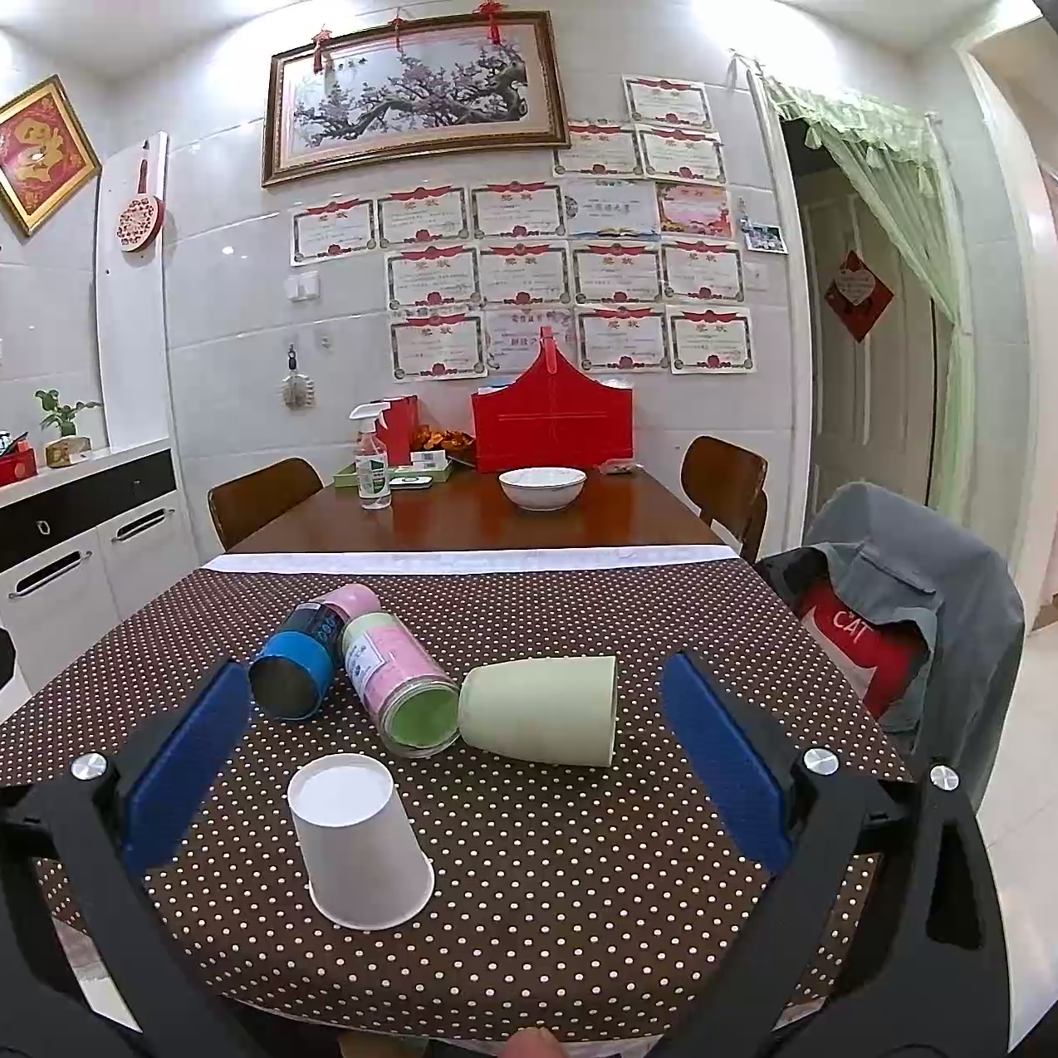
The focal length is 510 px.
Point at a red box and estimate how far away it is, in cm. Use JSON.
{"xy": [555, 418], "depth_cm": 127.9}
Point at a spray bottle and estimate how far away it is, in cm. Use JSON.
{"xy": [370, 455], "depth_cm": 105.2}
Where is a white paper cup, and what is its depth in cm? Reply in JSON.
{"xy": [370, 874], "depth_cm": 20.4}
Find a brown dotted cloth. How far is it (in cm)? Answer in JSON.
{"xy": [583, 908], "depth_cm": 21.3}
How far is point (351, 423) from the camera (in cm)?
156.2
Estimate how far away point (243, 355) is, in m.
1.542
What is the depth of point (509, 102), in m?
1.198
